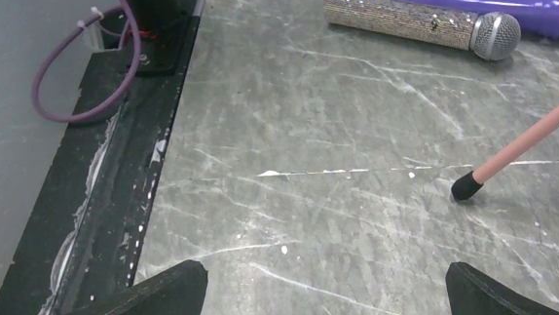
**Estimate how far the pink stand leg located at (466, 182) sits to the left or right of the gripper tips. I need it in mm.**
Right 120mm.

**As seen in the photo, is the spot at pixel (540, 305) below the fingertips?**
Yes.

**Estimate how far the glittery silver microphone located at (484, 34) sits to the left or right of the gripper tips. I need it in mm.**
Right 162mm.

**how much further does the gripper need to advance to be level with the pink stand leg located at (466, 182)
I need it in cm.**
18.9cm.

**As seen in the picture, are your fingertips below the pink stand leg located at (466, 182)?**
Yes.

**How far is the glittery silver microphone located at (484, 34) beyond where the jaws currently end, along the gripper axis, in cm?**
36.6cm.

